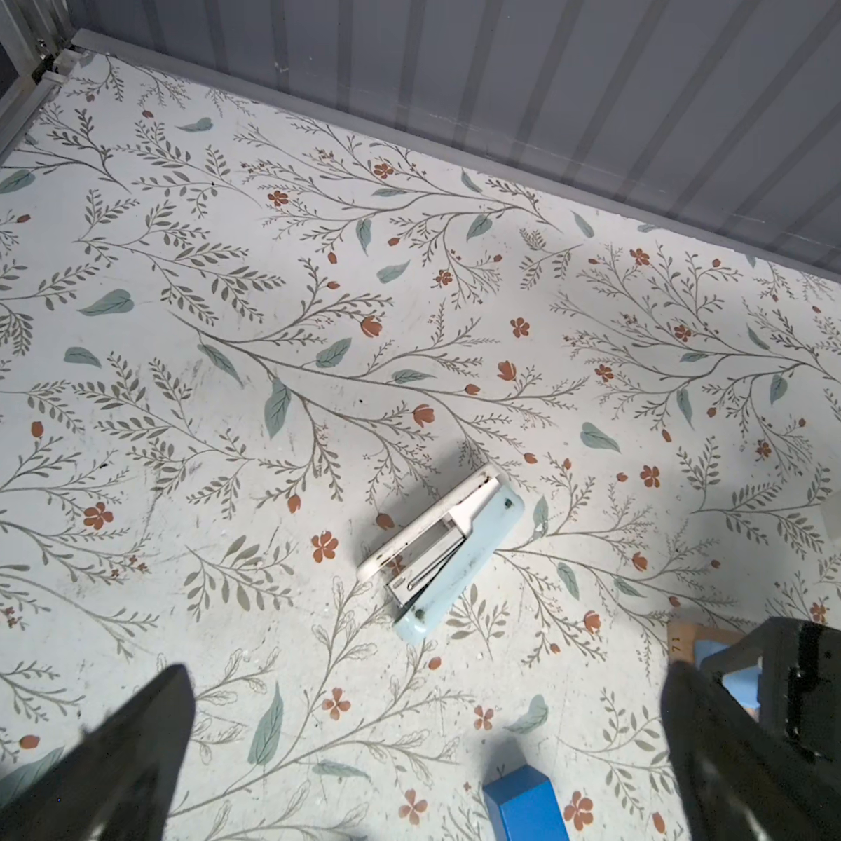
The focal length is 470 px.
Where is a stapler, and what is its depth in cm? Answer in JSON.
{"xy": [437, 553], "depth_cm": 27.1}
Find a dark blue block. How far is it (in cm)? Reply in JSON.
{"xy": [521, 801], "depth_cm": 23.2}
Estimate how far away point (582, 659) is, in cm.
29.1
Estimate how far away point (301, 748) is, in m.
0.25
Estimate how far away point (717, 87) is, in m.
0.38
